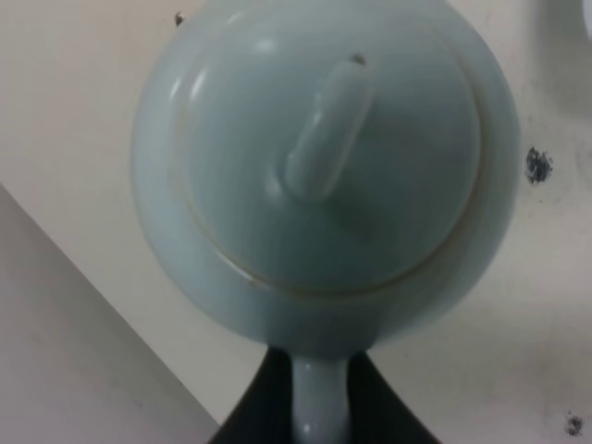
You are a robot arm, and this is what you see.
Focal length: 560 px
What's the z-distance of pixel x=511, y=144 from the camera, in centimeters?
20.5 centimeters

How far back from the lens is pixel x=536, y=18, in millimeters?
189 millimeters

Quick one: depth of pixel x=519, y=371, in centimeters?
24.2 centimeters

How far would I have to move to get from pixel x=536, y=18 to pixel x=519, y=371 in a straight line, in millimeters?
142 millimeters

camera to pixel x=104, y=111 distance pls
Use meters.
0.329 meters

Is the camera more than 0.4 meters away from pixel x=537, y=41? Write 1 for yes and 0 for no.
0

